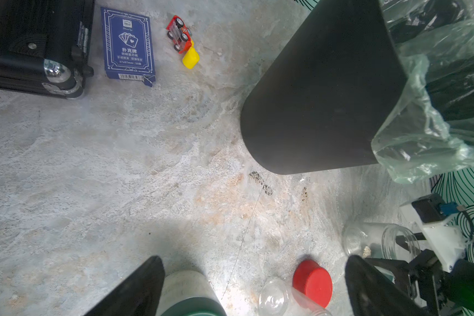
What's the sideways correction so the jaws line up with the black case at [41, 19] in centimetres? No need to be exact.
Answer: 22 cm to the left.
Tell me whether the black case at [41, 19] is above or below the gripper axis in the wrist view, and how far. I need it in centimetres. No need to be exact.
Answer: 12 cm up.
teleop check: sideways distance from claw to the red toy car in centimetres? No need to be exact.
Answer: 12 cm to the left.
need the TCP aimed at the red toy car, camera frame up or down?
Answer: Up.
